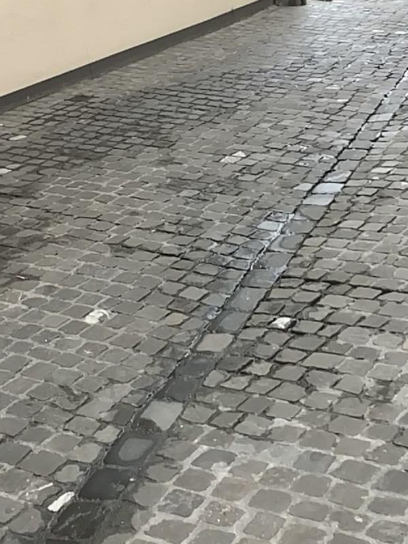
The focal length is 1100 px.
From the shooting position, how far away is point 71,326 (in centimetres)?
377

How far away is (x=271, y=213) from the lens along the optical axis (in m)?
4.61

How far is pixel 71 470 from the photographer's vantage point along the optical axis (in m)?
2.93

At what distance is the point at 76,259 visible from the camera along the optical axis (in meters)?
4.32

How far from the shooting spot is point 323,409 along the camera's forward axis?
10.2 feet

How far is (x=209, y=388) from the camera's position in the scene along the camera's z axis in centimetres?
329

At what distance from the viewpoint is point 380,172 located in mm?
4911

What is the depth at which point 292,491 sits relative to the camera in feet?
9.02
